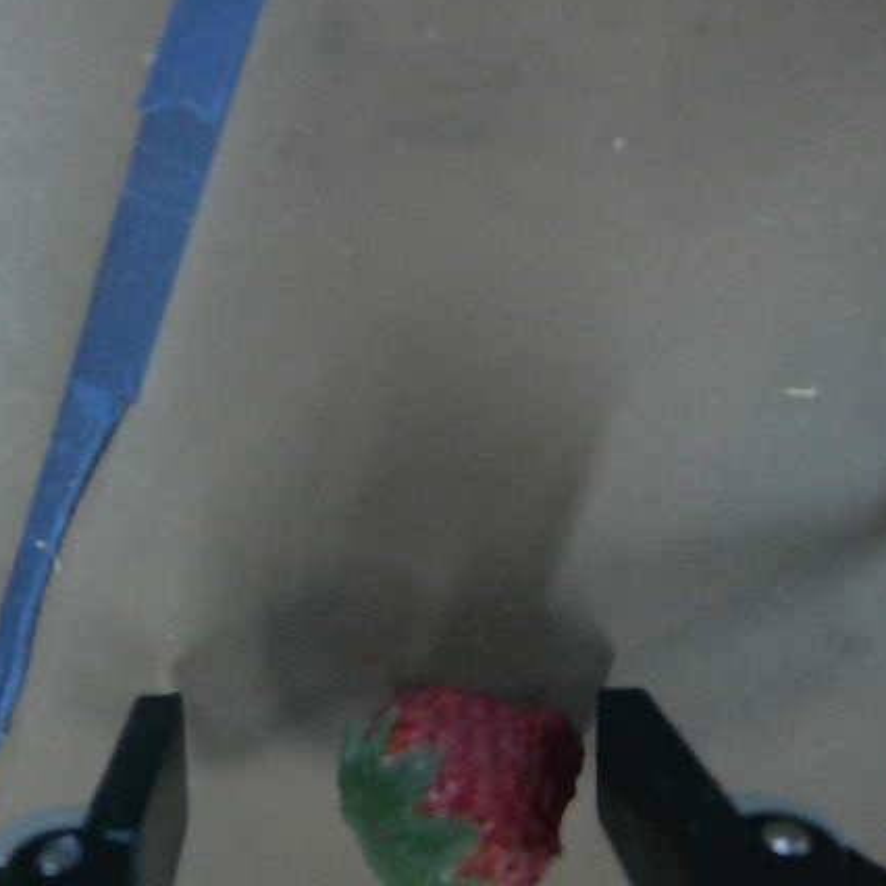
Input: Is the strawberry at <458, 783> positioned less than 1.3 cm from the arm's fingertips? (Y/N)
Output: N
